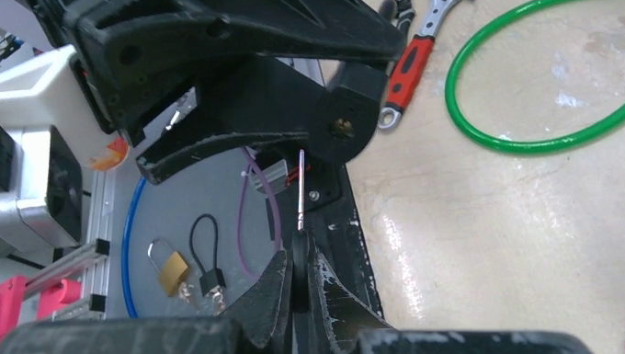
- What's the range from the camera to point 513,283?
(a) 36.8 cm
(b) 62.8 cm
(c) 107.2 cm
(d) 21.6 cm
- (a)
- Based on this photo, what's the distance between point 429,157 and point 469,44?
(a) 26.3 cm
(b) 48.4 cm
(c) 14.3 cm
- (c)
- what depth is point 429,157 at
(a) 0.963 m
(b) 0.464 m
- (b)
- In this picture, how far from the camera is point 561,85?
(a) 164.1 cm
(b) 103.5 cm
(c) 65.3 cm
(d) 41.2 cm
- (d)
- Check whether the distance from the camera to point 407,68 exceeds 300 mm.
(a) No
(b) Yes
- (b)
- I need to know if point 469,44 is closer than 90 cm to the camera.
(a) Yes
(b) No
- (a)
